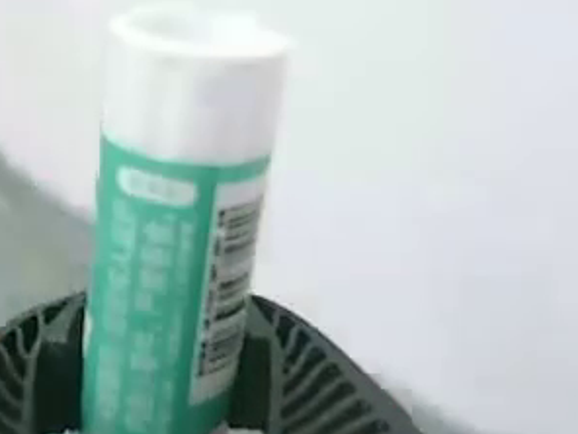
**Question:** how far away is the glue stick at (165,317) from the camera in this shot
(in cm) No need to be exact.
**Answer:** 10 cm

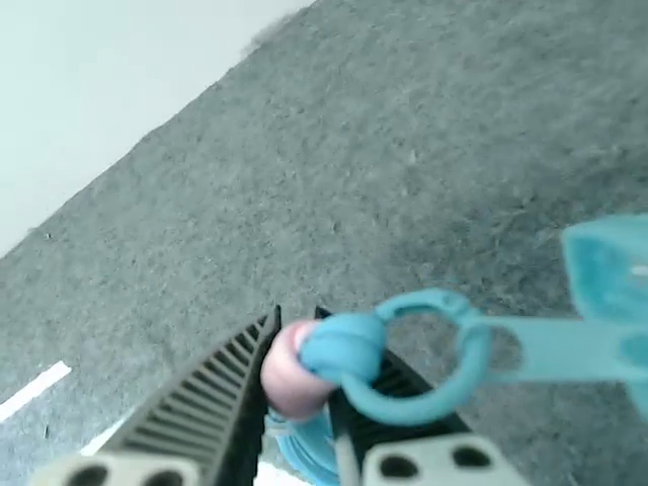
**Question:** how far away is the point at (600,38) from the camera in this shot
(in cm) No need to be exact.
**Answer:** 28 cm

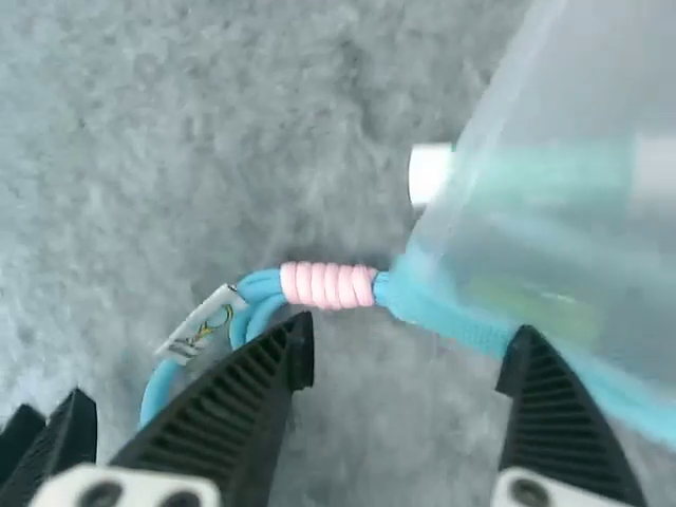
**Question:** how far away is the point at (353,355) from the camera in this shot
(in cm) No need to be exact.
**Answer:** 17 cm

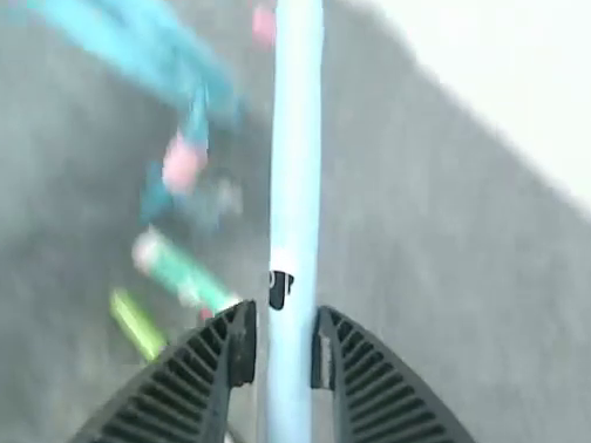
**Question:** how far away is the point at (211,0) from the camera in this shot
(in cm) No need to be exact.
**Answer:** 44 cm

